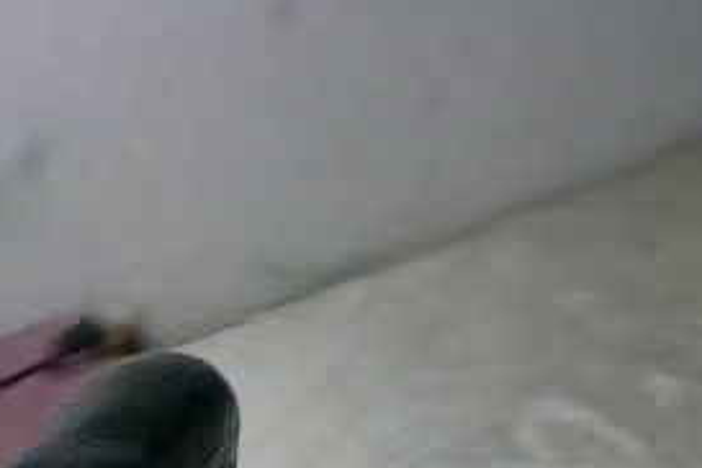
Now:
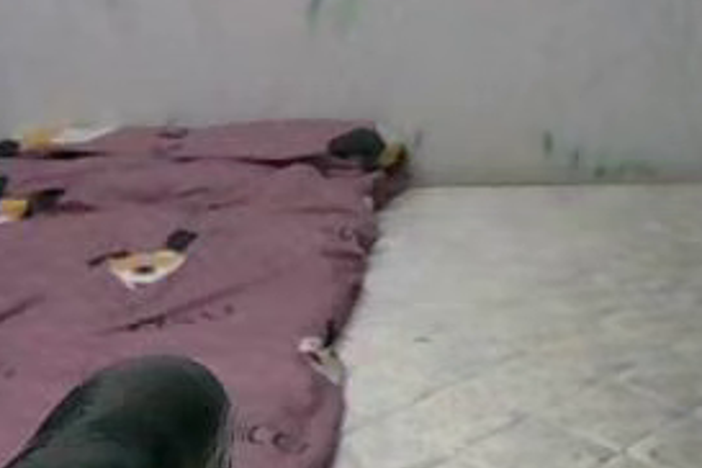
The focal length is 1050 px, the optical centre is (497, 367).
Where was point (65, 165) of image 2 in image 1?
out of view
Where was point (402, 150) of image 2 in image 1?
[126, 327]
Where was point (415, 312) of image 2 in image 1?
out of view
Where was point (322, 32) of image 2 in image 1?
[6, 240]
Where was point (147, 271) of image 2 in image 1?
out of view
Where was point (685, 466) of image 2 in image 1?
out of view
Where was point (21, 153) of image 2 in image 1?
out of view
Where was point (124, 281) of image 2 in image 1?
out of view
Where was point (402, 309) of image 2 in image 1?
out of view
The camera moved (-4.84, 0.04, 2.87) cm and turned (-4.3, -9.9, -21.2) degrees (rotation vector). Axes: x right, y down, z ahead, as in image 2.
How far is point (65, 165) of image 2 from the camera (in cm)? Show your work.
Match in image 1: out of view, so can't triangulate
Estimated depth ≈ 129.1 cm
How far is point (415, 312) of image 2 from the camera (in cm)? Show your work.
Match in image 1: out of view, so can't triangulate
Estimated depth ≈ 106.1 cm
